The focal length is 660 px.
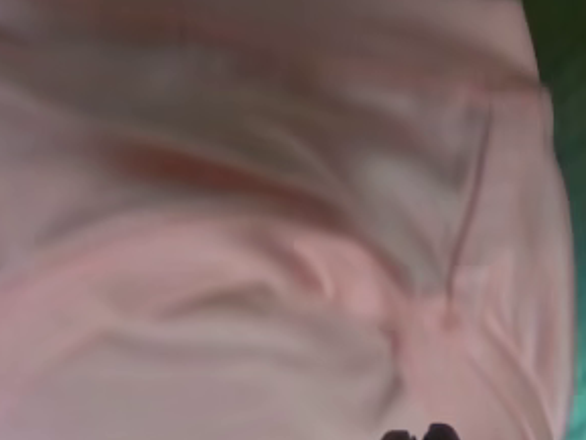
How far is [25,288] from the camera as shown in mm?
132

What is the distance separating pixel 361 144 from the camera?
121 millimetres

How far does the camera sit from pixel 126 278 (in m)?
0.130

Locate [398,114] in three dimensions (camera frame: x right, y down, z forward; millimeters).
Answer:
(19, -19, 119)

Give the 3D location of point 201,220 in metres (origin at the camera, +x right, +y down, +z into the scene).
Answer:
(-0.016, 0.000, 0.124)

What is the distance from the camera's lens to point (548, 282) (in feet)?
0.410

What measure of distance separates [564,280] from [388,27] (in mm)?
60

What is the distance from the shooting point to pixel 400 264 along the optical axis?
0.410 ft

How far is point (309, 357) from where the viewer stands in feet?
0.437

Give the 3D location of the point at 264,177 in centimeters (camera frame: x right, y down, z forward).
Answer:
(-0.4, -0.8, 12.2)

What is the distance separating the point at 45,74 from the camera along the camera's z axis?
4.86 inches

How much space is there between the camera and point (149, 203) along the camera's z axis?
124 millimetres

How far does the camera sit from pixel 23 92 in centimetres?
12.4

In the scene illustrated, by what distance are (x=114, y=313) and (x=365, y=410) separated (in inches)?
2.08

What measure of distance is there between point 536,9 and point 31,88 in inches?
3.51

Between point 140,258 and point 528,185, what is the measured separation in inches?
2.89

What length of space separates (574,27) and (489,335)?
2.41 inches

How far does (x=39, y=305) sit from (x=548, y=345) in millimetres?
99
